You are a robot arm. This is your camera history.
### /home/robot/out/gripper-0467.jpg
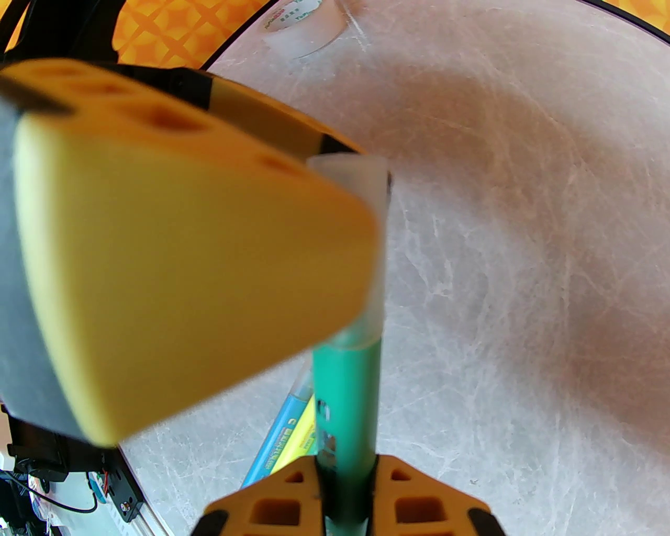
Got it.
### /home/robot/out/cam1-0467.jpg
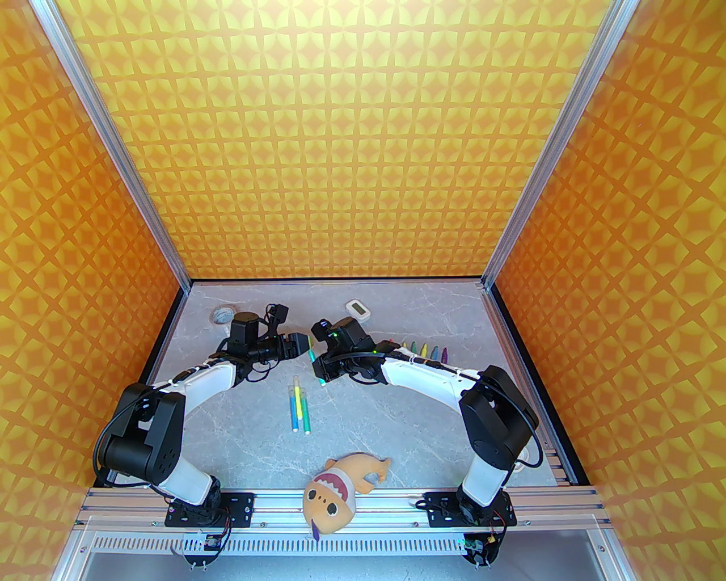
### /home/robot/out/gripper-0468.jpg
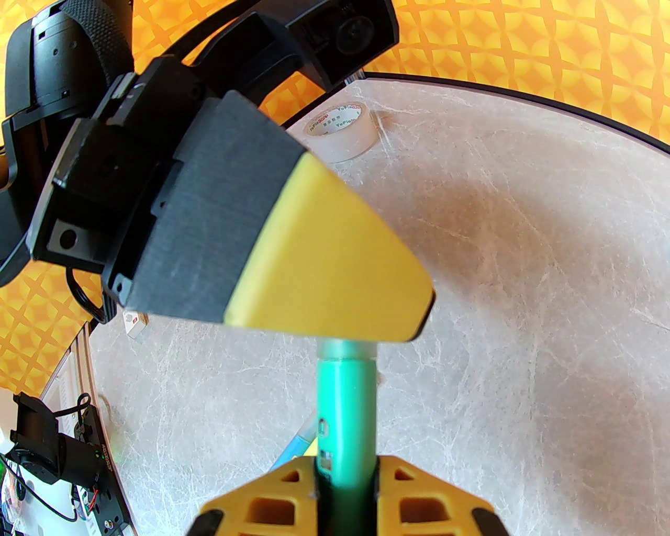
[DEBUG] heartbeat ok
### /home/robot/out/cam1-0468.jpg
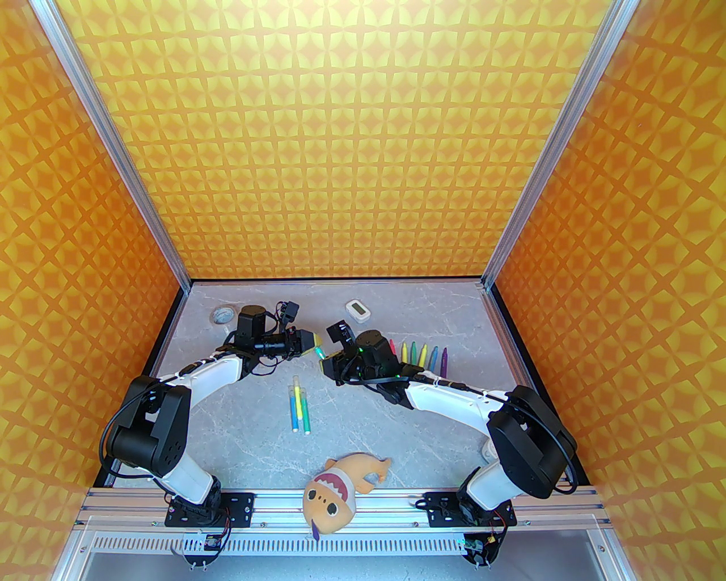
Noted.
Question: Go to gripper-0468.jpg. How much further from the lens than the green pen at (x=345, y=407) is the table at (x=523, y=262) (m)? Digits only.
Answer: 0.183

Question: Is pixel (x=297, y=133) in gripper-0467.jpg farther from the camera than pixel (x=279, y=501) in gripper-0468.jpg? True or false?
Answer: true

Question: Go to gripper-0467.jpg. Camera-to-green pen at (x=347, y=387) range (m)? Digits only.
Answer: 0.068

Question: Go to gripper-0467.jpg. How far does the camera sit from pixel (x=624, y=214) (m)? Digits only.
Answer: 0.158

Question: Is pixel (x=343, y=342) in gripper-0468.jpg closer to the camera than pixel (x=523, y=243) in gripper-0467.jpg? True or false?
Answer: true

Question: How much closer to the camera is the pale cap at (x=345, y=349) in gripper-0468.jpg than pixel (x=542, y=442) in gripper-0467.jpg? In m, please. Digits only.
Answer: 0.075

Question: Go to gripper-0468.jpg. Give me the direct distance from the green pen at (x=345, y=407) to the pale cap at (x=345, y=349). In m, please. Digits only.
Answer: 0.013

